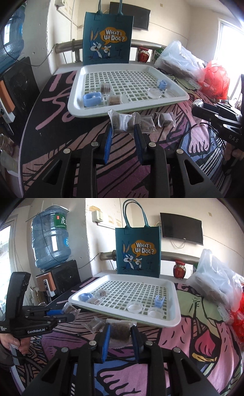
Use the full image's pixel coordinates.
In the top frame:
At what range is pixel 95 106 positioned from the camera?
19.0 centimetres

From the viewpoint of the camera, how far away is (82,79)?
271 millimetres

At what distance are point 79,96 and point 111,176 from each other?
0.174 meters

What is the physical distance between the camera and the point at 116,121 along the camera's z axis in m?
0.112

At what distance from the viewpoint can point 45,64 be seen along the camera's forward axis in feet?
1.011

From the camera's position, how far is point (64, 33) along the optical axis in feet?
1.513

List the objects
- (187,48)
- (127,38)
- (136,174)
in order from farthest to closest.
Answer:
(187,48), (127,38), (136,174)

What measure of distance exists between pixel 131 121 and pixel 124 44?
0.454m

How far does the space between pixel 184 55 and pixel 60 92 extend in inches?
22.93

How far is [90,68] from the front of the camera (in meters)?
0.323

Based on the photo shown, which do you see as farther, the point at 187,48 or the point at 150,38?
the point at 187,48

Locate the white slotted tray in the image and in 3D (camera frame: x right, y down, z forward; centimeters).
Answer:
(76,107), at (-8.6, 0.9, 16.1)

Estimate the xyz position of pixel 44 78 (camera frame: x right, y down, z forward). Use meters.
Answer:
(-0.390, -0.121, 0.340)

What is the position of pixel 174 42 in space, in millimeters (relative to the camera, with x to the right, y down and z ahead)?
(278, -320, 367)

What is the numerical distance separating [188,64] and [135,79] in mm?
364

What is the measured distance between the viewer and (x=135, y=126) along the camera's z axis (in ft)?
0.371

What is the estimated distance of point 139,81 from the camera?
0.302 meters

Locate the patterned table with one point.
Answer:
[61, 116]

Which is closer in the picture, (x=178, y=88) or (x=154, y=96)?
(x=154, y=96)
